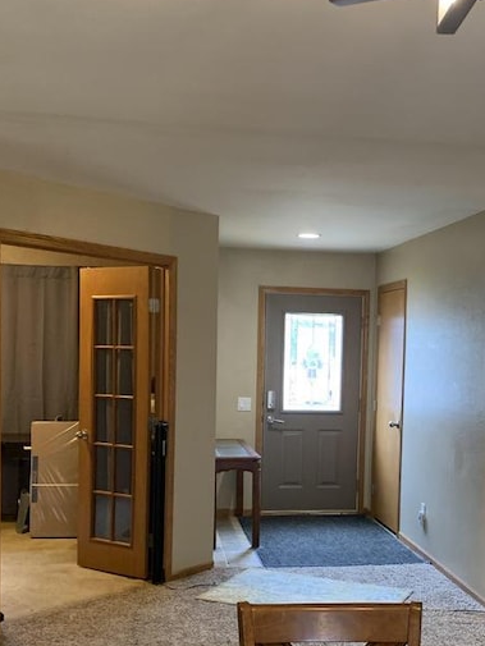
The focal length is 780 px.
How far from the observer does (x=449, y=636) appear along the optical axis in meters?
3.92

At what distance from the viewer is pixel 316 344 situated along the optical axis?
7.14 m

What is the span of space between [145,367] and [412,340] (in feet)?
7.15

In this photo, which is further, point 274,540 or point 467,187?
point 274,540

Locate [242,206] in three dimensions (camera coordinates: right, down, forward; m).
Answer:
(0.01, -0.71, 4.92)

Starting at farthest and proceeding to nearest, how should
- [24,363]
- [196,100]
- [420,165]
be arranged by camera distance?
[24,363] > [420,165] > [196,100]

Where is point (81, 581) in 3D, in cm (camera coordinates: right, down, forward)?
(-104, 166, 498)

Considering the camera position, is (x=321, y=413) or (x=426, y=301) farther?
(x=321, y=413)

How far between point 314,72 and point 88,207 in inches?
90.0

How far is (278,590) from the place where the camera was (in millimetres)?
4734

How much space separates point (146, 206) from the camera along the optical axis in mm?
4866

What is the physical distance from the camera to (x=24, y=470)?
6699 mm

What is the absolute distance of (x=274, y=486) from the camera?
7.05 meters

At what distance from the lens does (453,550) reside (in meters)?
4.98

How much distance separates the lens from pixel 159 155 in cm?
370

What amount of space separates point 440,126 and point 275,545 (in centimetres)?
382

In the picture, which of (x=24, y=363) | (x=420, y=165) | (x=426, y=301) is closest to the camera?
(x=420, y=165)

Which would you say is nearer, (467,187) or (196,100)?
(196,100)

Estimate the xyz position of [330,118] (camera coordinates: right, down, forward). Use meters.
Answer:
(0.33, -0.76, 3.00)

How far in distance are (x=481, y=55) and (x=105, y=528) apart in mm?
3941

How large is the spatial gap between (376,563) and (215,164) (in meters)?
3.12

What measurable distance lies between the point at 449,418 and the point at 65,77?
3.46 meters

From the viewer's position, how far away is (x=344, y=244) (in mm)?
6591
